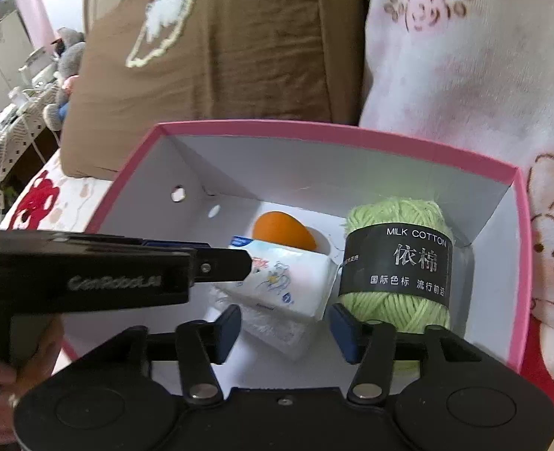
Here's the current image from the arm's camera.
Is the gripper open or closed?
The gripper is open.
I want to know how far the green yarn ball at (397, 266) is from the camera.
13.8 centimeters
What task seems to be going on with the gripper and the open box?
Picking or placing items in the box
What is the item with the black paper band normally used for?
Knitting or crocheting
